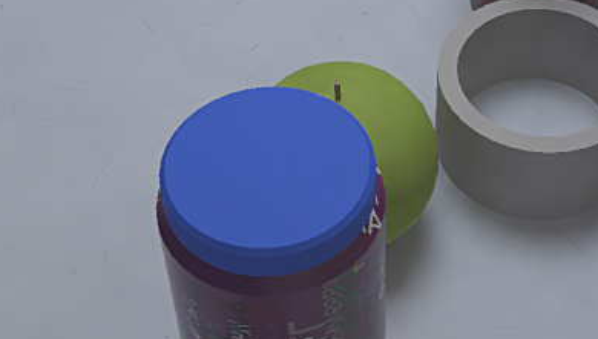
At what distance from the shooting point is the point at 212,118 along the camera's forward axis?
507 mm

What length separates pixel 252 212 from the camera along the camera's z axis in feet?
1.581

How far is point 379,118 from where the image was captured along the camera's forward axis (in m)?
0.599

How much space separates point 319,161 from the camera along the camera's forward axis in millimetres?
493

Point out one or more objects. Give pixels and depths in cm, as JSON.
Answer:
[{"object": "jar", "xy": [278, 273], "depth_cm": 48.1}]

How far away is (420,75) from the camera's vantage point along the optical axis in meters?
0.711

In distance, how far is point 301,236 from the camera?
47.5cm

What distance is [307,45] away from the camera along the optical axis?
2.385ft

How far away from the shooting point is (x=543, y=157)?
24.41 inches
